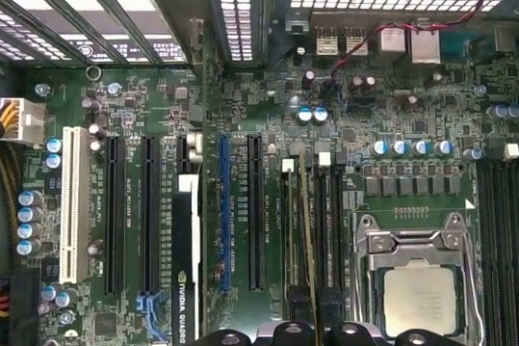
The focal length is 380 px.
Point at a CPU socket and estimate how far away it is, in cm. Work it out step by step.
Position in the image: (418, 291)
Edge pixels: (351, 279), (475, 279)
Span in pixels = 475 - 351 = 124 px
True span ≈ 7.6 cm
Depth = focal length * true span / span in pixels = 380 * 7.6 / 124 = 23.3 cm
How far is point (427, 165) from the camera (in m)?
0.24
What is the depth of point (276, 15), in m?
0.21
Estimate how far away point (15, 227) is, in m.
0.21
